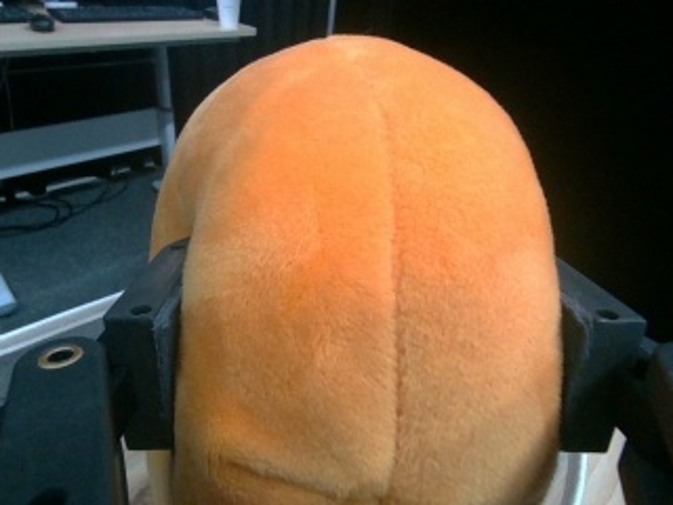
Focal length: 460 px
(1) Are the camera and the spot at (455, 280) separated by more than 5 cm?
Solution: Yes.
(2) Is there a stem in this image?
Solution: No.
(3) Give me the range from the camera to the spot at (9, 352). (in centimeters) Leave out the unit.
Solution: 19.9
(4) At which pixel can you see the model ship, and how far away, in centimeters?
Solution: Not in frame.
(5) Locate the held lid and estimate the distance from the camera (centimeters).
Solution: Held lid not found.
(6) Locate the plush with one point.
Solution: (358, 285)
